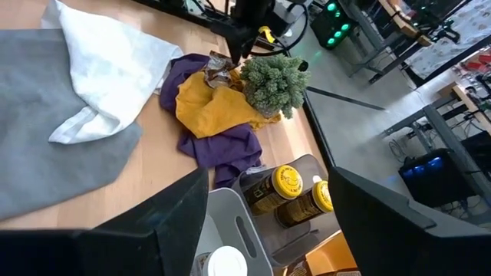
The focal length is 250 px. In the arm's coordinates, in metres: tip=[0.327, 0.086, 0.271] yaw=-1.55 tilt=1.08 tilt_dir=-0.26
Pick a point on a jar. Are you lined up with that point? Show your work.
Jar: at (277, 188)
Going straight down, the gripper lands at: (148, 271)
Error right in the image ≈ 0.142 m
Error up in the image ≈ 0.108 m
Image right, in the arm's axes = (cos(yaw), sin(yaw)) = (cos(-1.55), sin(-1.55)) = (0.021, -1.000)
Image up, in the arm's axes = (-sin(yaw), cos(yaw)) = (1.000, 0.021)
Move = error right · image right + error up · image up = 0.142 · (0.021, -1.000) + 0.108 · (1.000, 0.021) = (0.111, -0.140) m
Goal = tip + move = (0.327, 0.086) + (0.111, -0.140) = (0.438, -0.054) m
Distance to move = √(0.111² + (-0.140)²) = 0.179 m
Lined up (within 0.02 m)? 0.179 ≥ 0.02, so no
